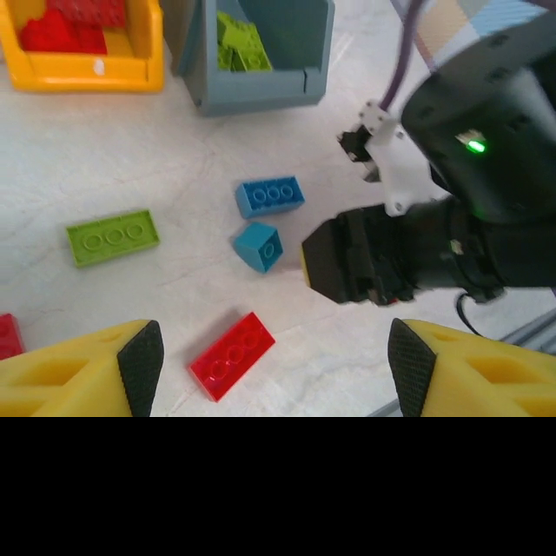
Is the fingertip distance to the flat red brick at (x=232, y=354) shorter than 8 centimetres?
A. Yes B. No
B
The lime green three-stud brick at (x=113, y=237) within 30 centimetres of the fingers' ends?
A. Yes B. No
A
